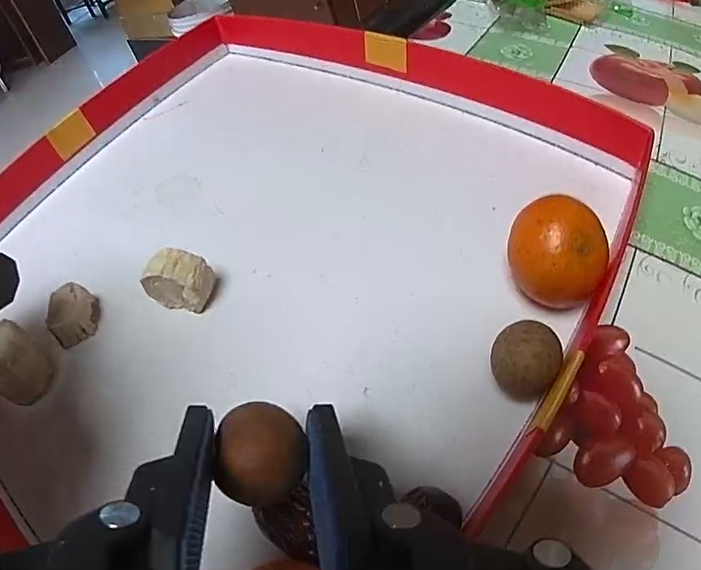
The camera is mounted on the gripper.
Input: If I'm looking through this camera, how far away is the surface at x=106, y=217?
Output: 0.213 meters.
Input: If I'm looking through this camera, how far away is the surface at x=584, y=102?
Output: 0.183 meters.
Input: If I'm looking through this camera, how far away is the surface at x=395, y=485?
Output: 0.132 meters.
Input: If I'm looking through this camera, how far away is the surface at x=532, y=484?
Output: 0.131 meters.
Input: If I'm looking through this camera, how far away is the surface at x=527, y=494?
Output: 0.129 meters.
